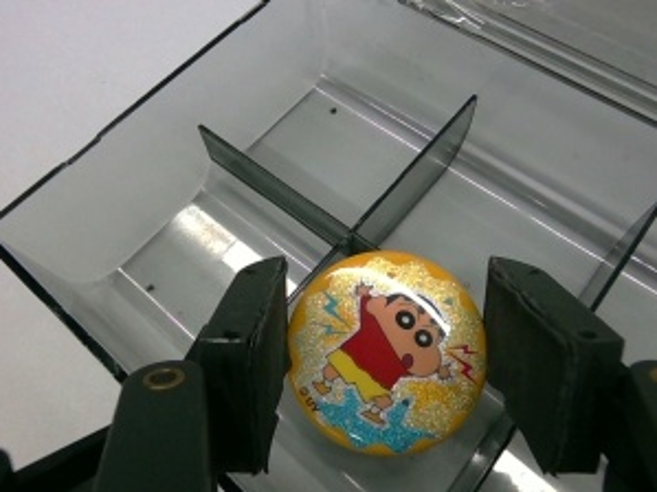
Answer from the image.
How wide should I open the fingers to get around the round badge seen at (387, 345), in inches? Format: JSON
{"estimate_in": 1.4}
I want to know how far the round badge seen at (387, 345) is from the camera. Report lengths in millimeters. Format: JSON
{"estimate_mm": 86}
